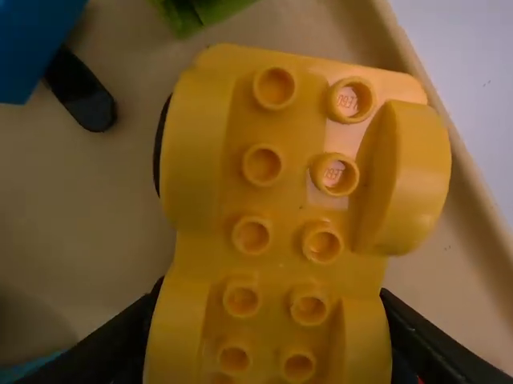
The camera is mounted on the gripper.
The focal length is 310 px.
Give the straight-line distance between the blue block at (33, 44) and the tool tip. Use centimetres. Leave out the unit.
8.9
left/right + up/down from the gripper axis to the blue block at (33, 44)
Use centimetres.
left by 5.2; up by 7.2
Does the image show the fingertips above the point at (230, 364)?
yes
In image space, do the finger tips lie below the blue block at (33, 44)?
yes
